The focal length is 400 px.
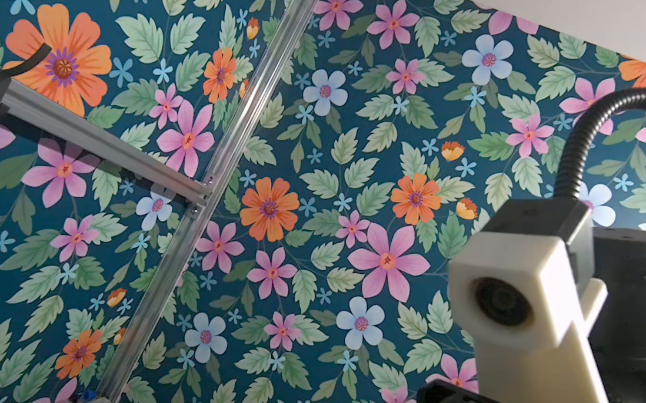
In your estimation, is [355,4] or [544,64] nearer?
[544,64]

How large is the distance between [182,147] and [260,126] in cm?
17.7

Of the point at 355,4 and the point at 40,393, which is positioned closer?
the point at 40,393

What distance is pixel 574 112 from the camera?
697mm

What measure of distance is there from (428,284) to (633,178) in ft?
1.220

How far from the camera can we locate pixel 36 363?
57.3 centimetres

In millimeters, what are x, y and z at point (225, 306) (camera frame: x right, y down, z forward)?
(-189, 192, 747)

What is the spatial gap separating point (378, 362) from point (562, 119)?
51.0 cm

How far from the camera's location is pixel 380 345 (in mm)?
678

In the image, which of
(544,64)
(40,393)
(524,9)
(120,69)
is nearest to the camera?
(120,69)

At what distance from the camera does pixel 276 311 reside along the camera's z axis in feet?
2.383

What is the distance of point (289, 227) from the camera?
2.484 ft

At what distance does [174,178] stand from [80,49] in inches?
9.04

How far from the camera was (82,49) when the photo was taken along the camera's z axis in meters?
0.477

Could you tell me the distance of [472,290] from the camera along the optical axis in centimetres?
13.3

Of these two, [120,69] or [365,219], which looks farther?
[365,219]

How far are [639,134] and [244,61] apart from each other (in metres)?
0.687

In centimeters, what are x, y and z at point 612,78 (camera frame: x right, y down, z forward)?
(49.5, -19.2, 69.7)

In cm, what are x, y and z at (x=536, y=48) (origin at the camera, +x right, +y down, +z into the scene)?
(38.1, -25.0, 73.6)

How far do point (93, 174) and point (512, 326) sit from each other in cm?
57.3

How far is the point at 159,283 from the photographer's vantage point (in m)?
0.757

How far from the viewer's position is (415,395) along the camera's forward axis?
651mm

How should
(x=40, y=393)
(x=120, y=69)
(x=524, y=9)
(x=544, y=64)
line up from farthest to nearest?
(x=524, y=9) → (x=544, y=64) → (x=40, y=393) → (x=120, y=69)
